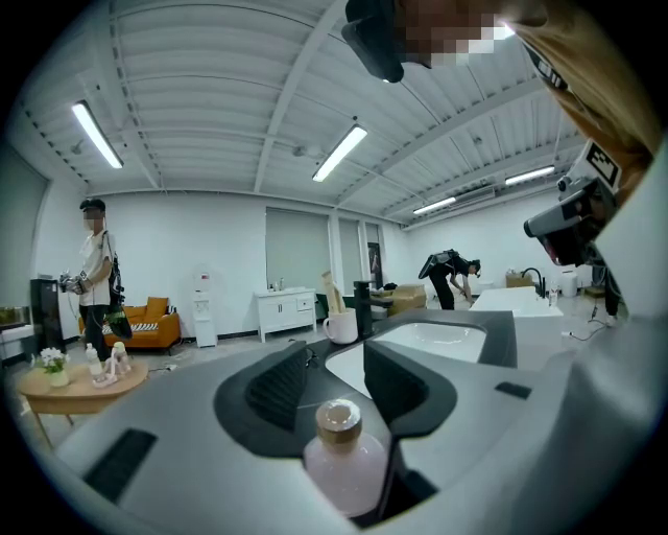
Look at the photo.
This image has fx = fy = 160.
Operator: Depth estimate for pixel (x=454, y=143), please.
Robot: The camera is 1.71 m from pixel (x=454, y=143).
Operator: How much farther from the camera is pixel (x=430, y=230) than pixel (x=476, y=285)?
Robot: Something like 1.03 m.
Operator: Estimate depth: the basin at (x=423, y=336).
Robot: Looks like 0.50 m.
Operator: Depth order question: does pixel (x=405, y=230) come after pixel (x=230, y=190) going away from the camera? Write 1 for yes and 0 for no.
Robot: 1
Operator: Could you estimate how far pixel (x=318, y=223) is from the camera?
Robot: That's 3.57 m.
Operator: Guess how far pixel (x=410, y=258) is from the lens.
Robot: About 5.05 m from the camera.
